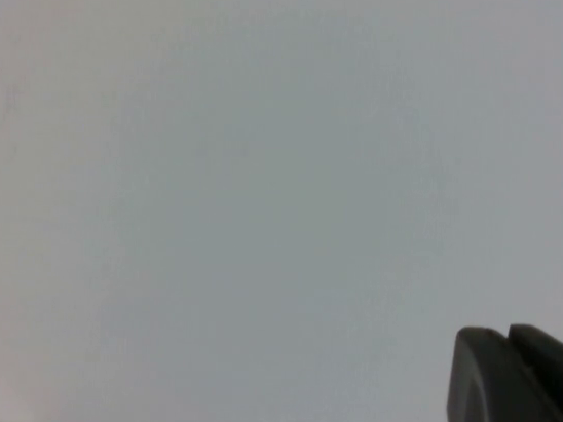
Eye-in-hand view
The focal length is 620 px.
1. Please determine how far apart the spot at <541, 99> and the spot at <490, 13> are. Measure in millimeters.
Approximately 106 mm.
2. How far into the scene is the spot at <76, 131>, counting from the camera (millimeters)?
Approximately 639 mm.
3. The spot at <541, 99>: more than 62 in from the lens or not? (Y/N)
N.
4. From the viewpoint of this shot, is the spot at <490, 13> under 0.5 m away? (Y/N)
N.
